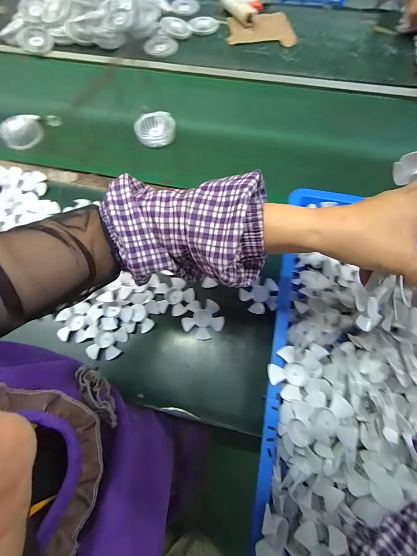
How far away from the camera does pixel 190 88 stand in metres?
0.739

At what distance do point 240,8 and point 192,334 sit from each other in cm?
107.2

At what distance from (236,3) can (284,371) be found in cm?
115.8

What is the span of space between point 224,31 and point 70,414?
113.3cm

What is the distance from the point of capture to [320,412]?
326mm

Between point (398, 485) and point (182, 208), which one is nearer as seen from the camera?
point (182, 208)

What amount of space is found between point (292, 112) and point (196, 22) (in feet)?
1.579

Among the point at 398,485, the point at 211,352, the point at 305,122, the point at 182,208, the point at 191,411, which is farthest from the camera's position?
the point at 305,122

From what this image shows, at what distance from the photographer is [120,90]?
73.0 centimetres

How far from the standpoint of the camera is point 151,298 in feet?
1.572

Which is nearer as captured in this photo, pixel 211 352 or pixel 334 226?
pixel 334 226

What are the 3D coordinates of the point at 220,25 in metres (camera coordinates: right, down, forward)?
(0.039, -0.837, 0.844)

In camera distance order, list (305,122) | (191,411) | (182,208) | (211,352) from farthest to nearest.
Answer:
(305,122) → (211,352) → (191,411) → (182,208)

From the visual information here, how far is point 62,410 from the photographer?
20.9 cm

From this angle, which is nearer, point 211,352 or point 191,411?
point 191,411

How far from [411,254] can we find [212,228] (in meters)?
0.156

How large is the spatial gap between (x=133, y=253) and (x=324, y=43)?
39.24 inches

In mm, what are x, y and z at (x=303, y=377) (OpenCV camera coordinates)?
(129, 136, 350)

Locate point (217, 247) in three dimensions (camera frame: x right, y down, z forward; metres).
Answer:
(0.008, -0.027, 0.226)

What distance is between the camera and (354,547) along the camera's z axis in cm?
17.5

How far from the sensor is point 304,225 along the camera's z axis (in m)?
0.214

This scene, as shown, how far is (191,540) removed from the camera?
84.1cm

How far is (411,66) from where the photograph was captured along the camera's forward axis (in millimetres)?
733
